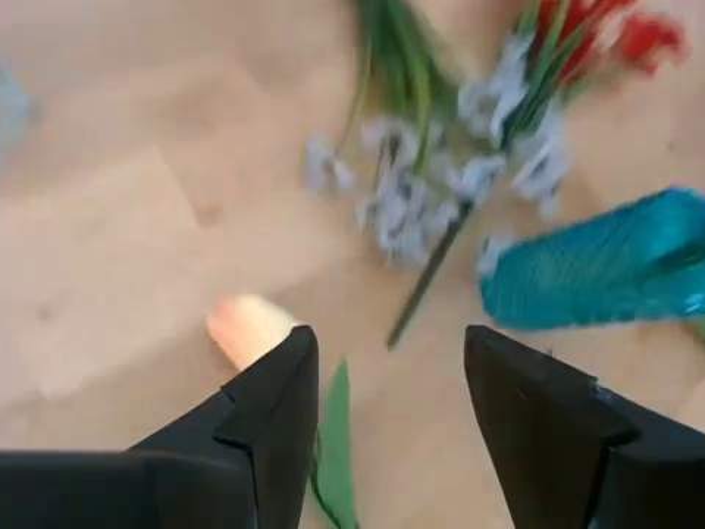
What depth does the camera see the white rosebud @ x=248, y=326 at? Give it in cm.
23.5 centimeters
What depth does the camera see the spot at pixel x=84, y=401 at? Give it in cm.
22.1 centimeters
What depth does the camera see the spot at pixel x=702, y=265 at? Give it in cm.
18.9 centimeters
